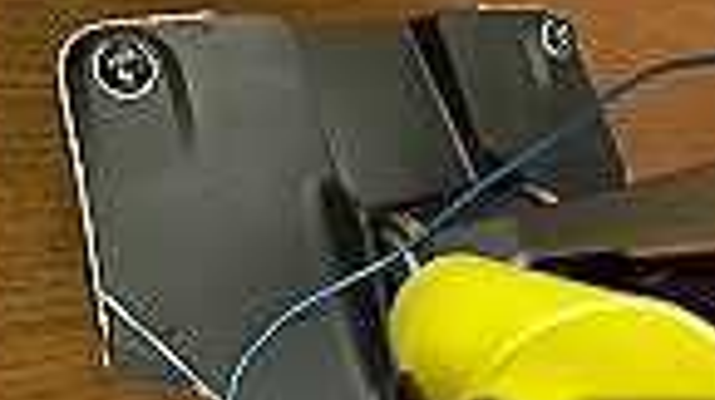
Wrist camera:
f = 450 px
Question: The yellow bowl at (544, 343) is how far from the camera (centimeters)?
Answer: 15.6 cm

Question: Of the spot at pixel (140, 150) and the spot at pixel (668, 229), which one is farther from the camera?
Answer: the spot at pixel (140, 150)

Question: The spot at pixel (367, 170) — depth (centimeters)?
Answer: 49.9 cm

